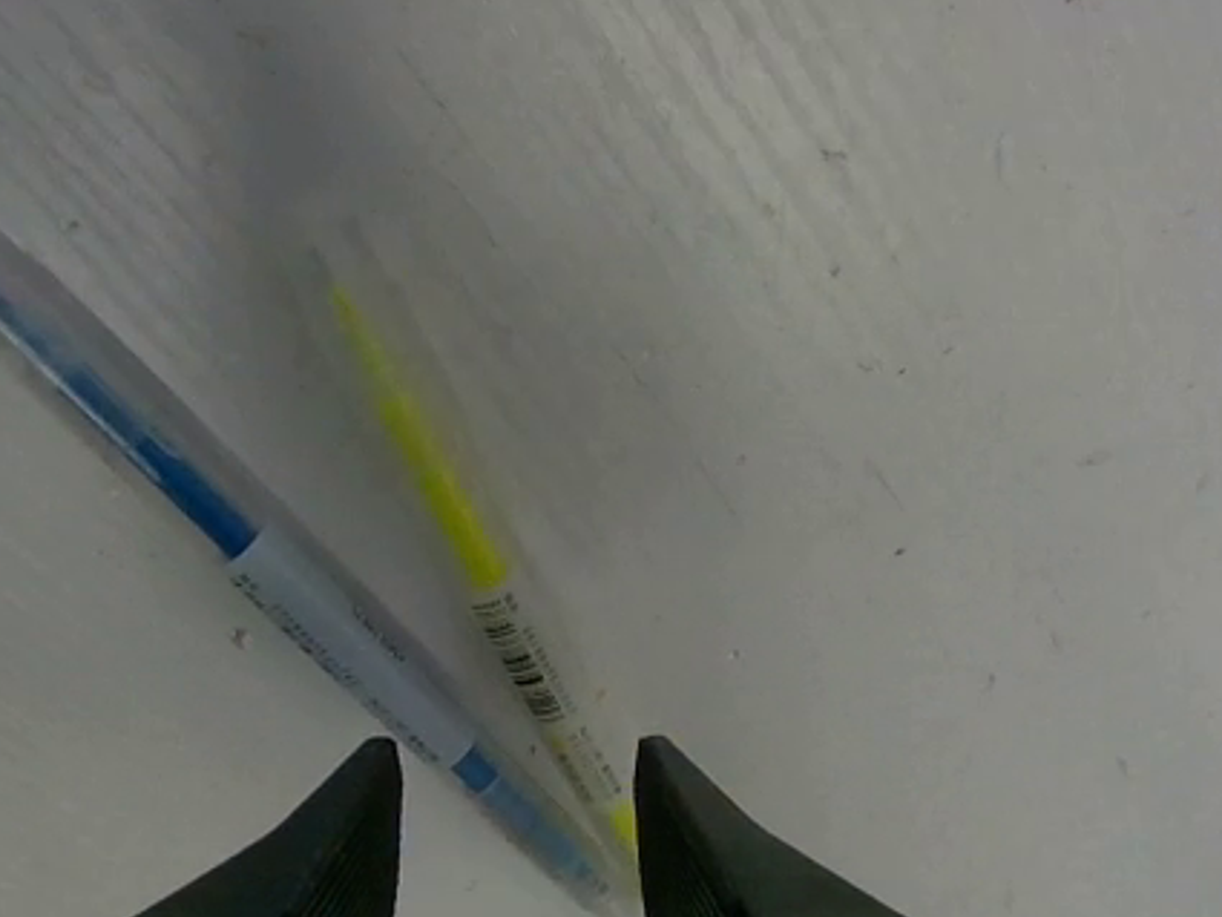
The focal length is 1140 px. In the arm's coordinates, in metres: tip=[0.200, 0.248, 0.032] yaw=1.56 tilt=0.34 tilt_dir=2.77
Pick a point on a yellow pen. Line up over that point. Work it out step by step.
Yellow pen: at (452, 507)
Where the gripper would land: (498, 627)
Error right in the image ≈ -0.005 m
Error up in the image ≈ 0.020 m
Image right, in the arm's axes = (cos(yaw), sin(yaw)) = (cos(1.56), sin(1.56)) = (0.011, 1.000)
Image up, in the arm's axes = (-sin(yaw), cos(yaw)) = (-1.000, 0.011)
Move = error right × image right + error up × image up = -0.005 × (0.011, 1.000) + 0.020 × (-1.000, 0.011) = (-0.020, -0.005) m
New position = tip + move = (0.200, 0.248) + (-0.020, -0.005) = (0.180, 0.243) m
Distance to move = √((-0.020)² + (-0.005)²) = 0.021 m
Lined up before the move (within 0.02 m)? 0.021 ≥ 0.02, so no
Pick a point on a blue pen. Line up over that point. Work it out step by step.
Blue pen: at (205, 507)
Where the gripper would land: (498, 627)
Error right in the image ≈ -0.039 m
Error up in the image ≈ 0.023 m
Image right, in the arm's axes = (cos(yaw), sin(yaw)) = (cos(1.56), sin(1.56)) = (0.011, 1.000)
Image up, in the arm's axes = (-sin(yaw), cos(yaw)) = (-1.000, 0.011)
Move = error right × image right + error up × image up = -0.039 × (0.011, 1.000) + 0.023 × (-1.000, 0.011) = (-0.023, -0.039) m
New position = tip + move = (0.200, 0.248) + (-0.023, -0.039) = (0.177, 0.209) m
Distance to move = √((-0.023)² + (-0.039)²) = 0.045 m
Lined up before the move (within 0.02 m)? 0.045 ≥ 0.02, so no
